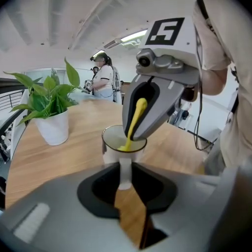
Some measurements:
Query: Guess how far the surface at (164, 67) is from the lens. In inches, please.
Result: 3.2 in
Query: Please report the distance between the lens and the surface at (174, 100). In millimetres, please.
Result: 81 mm
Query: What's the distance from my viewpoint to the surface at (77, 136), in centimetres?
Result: 24.2 cm
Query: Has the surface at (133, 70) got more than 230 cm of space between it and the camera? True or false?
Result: True
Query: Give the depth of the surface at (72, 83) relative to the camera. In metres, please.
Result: 0.156 m
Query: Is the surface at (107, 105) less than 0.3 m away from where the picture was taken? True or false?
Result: False
